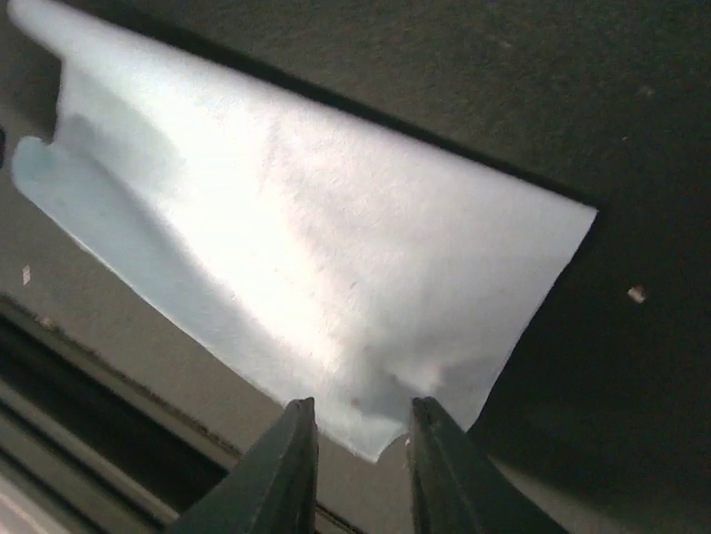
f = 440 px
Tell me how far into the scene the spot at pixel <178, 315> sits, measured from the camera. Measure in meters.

Its depth is about 0.125 meters.

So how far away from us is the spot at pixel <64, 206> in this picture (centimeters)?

The spot at pixel <64, 206> sits about 12.7 centimeters away.

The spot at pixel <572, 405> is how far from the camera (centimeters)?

8.9 centimeters from the camera.

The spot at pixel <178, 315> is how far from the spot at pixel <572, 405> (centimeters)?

I get 10.3 centimeters.

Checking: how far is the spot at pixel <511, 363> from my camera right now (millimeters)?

Roughly 91 millimeters.

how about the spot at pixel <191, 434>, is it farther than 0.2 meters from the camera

No

